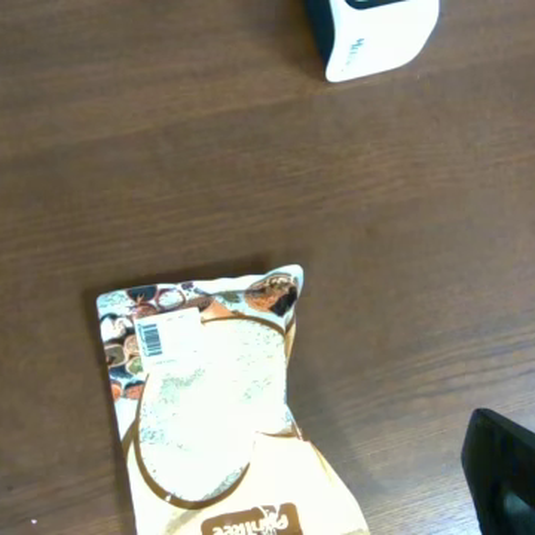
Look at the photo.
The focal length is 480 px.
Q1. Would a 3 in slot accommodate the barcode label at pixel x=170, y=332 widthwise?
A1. yes

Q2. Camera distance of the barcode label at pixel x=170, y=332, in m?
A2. 0.357 m

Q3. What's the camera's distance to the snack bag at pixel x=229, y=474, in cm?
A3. 34.1 cm

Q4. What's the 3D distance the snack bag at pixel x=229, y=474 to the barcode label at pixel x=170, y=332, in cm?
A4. 11.0 cm

